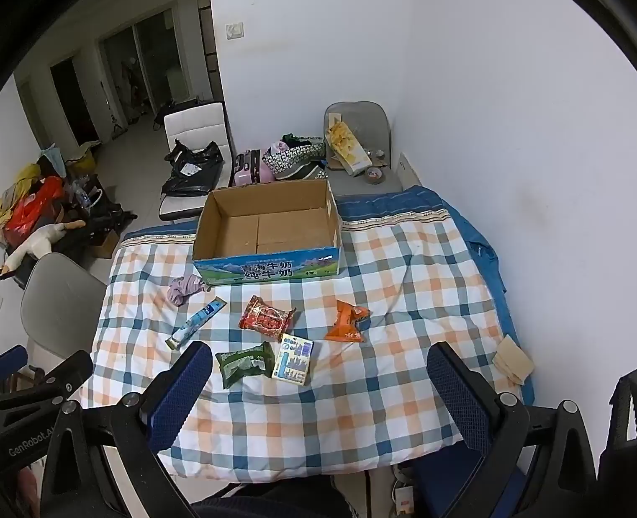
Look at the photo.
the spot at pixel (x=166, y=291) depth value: 612 millimeters
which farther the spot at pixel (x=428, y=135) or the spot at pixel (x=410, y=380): the spot at pixel (x=428, y=135)
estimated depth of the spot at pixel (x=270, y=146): 1376 millimeters
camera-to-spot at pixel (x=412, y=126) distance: 1151 millimeters
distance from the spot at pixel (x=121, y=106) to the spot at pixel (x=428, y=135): 5514 millimeters
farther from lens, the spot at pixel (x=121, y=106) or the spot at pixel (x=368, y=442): the spot at pixel (x=121, y=106)
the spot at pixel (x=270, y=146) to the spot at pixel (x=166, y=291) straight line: 1066 millimeters
